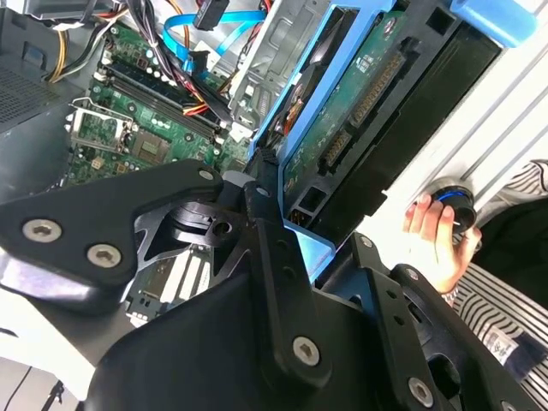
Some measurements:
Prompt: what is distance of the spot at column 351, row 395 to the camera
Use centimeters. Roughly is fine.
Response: 7 centimeters

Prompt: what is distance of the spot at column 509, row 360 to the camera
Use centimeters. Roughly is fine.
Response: 60 centimeters

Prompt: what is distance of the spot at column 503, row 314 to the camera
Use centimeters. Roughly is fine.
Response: 65 centimeters

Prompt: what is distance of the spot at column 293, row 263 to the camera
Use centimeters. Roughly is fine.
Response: 8 centimeters

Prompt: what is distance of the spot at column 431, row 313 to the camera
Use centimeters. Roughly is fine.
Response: 10 centimeters

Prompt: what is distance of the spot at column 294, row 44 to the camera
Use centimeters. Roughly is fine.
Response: 24 centimeters

